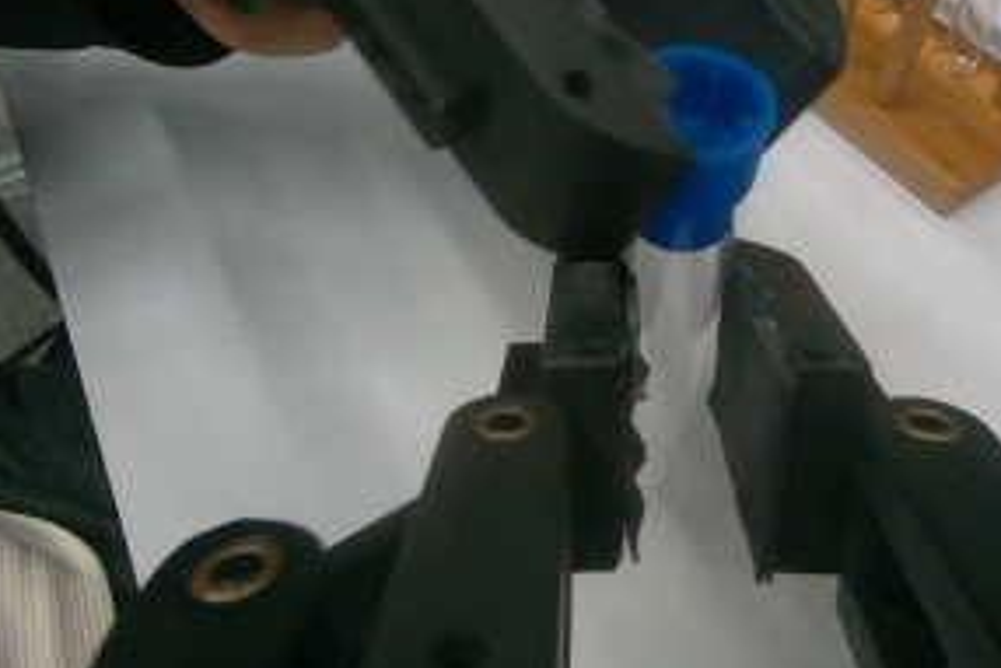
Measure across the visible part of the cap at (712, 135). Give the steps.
True size ≈ 1.9 cm
Endpoints: (704, 245), (719, 50)
Size in the image = sqrt((719 - 704)^2 + (245 - 50)^2) = 196 px
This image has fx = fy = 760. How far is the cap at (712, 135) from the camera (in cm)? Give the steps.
Distance from the camera = focal length * true size / size in the image = 760 * 1.9 / 196 = 7.4 cm
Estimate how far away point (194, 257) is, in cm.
25.7
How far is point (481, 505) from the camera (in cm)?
6.1
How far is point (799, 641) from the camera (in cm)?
18.6
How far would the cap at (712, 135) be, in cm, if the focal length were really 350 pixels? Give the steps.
Distance from the camera = focal length * true size / size in the image = 350 * 1.9 / 196 = 3.4 cm
